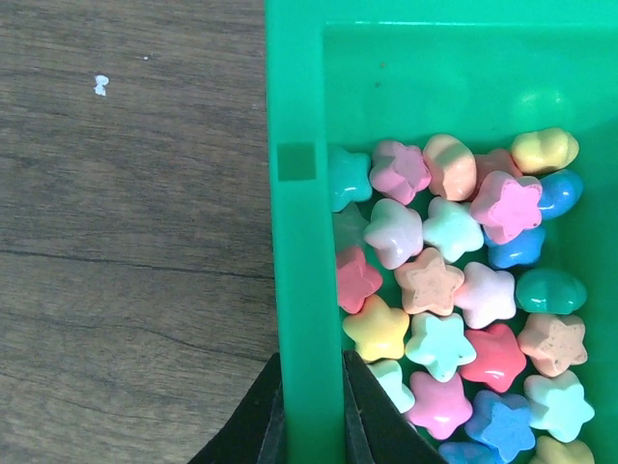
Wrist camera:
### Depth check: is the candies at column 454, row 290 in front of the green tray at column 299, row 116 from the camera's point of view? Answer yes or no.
No.

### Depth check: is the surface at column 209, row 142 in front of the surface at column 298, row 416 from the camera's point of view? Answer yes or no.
No.

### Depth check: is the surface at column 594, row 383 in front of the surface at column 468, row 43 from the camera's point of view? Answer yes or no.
No.

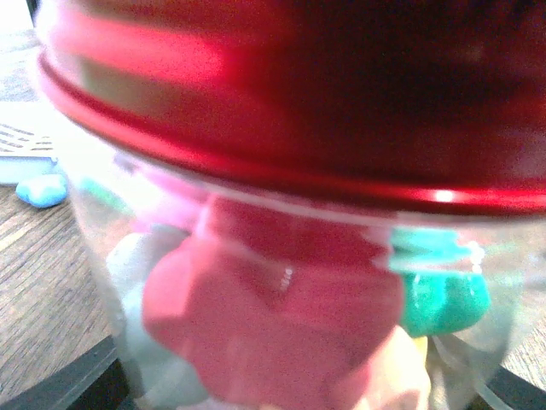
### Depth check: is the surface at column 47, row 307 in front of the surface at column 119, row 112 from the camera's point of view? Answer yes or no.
Yes.

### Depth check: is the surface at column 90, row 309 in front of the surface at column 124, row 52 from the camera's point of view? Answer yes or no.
Yes.

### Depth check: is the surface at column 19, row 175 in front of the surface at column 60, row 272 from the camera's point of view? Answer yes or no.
No.

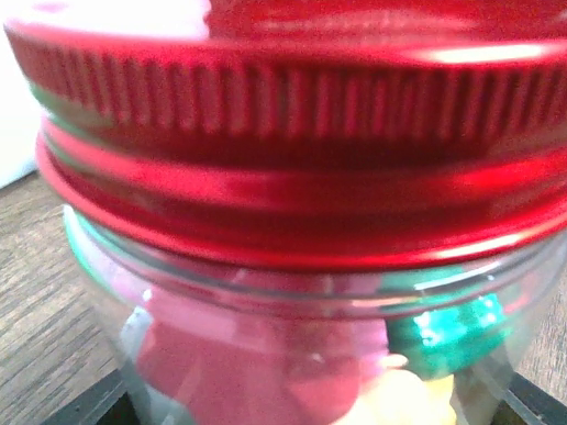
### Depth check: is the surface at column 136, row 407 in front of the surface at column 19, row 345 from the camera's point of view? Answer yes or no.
Yes.

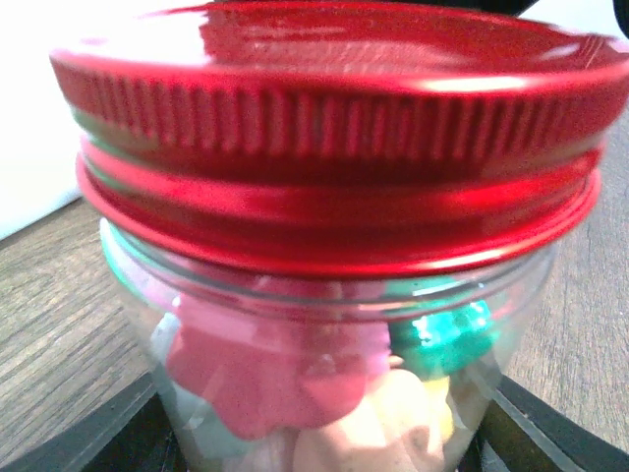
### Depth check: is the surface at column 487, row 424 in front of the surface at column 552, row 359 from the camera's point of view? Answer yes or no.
Yes.

